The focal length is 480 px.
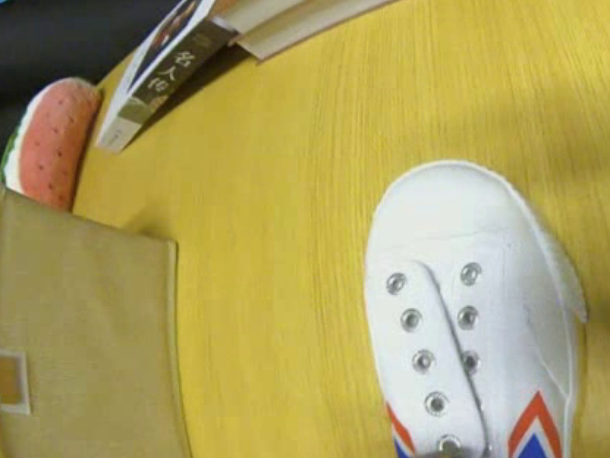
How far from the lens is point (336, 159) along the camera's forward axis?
1.023 ft

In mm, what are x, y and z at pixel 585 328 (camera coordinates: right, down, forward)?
(118, 49, 175)

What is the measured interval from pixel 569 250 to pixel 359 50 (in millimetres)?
239

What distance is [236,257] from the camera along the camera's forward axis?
1.148 feet

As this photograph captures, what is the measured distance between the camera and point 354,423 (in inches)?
9.64

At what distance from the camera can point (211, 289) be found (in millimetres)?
362

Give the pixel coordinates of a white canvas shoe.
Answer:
(475, 323)

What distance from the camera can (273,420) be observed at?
288 mm

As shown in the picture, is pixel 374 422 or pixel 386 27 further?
pixel 386 27

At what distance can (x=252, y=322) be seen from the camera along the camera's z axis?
0.320 meters

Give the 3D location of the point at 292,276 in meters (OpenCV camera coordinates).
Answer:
(-0.008, 0.033, 0.305)

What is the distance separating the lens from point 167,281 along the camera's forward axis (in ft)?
1.296

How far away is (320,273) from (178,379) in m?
0.175

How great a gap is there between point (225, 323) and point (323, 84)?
8.04 inches

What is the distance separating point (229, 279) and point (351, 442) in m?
0.158

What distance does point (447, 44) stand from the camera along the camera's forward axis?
290mm

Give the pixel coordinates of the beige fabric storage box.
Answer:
(72, 382)

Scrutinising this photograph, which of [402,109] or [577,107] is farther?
[402,109]
